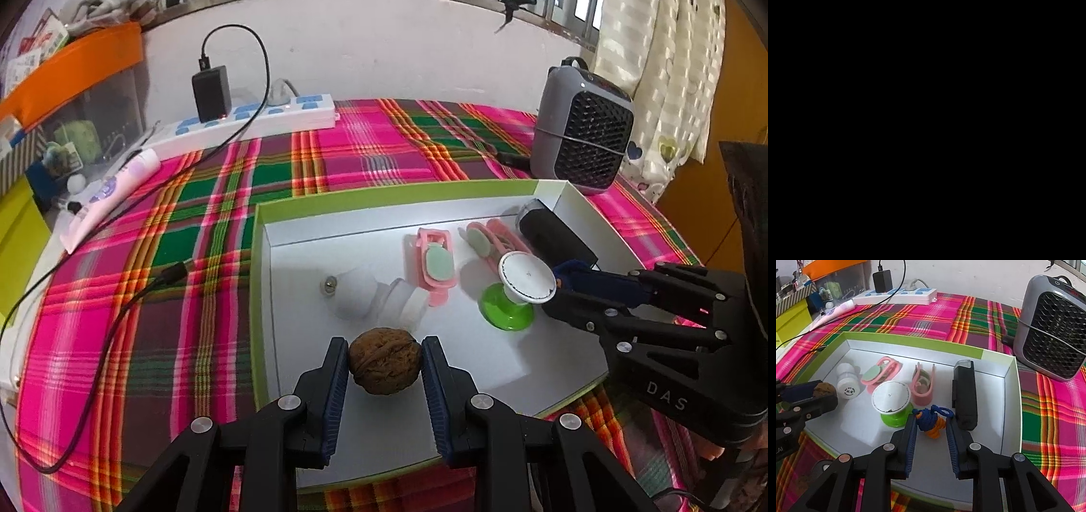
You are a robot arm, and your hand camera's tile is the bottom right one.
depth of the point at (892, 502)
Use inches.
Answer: 3.5 inches
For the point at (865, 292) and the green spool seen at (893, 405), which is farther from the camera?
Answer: the point at (865, 292)
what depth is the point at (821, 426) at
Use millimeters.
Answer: 130 millimeters
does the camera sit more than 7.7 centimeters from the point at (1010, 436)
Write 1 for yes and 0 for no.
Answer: 1
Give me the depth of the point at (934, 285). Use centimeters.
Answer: 43.3 centimeters
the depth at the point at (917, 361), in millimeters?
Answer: 183 millimeters
